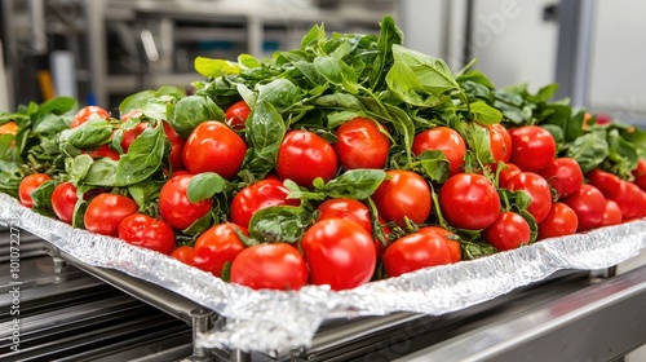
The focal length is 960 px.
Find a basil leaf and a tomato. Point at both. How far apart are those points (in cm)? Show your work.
Basil leaf: pixel (142, 157), depth ~ 78.3 cm
Tomato: pixel (270, 268), depth ~ 65.2 cm
Offset across the image ~ 13.6 cm
Depth offset = 78.3 - 65.2 = 13.1 cm
Distance = sqrt(offset across the image**2 + depth offset**2) = sqrt(13.6**2 + 13.1**2) = 18.9 cm
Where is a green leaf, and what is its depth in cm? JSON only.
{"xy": [279, 224], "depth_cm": 69.2}
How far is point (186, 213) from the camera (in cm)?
75.1
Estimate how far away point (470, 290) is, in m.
0.73
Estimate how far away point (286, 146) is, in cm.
75.4
